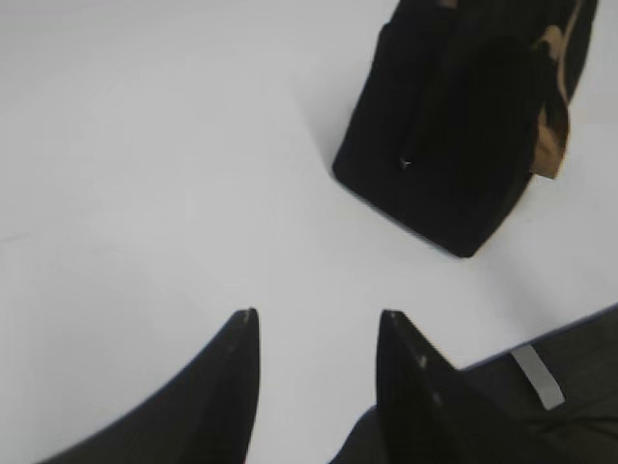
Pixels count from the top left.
- tool-frame planar fingertip move to the bag near [454, 135]: 10.3 centimeters to the right; 0.6 centimeters up.
- gripper approach offset of the bag near [454, 135]: 25.4 centimeters.
